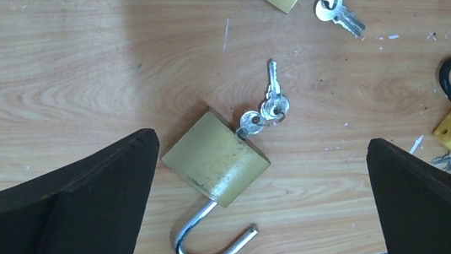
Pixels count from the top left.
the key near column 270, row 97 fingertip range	12.4 cm
